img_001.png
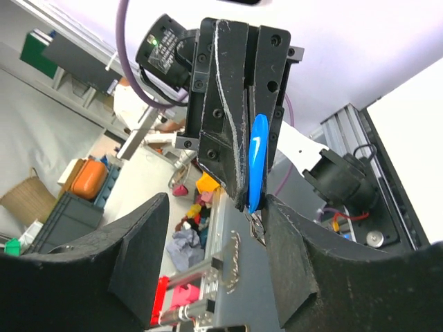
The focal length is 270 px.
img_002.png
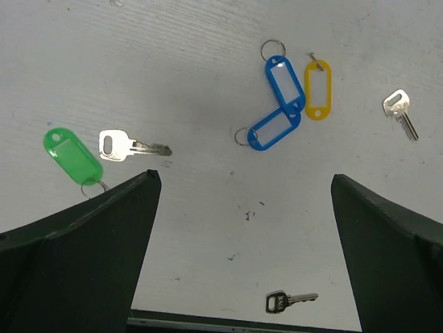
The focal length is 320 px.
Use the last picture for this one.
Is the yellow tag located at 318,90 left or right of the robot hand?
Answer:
Right
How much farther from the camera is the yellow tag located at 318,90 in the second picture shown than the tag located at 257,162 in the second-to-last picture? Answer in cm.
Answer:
13.0 cm
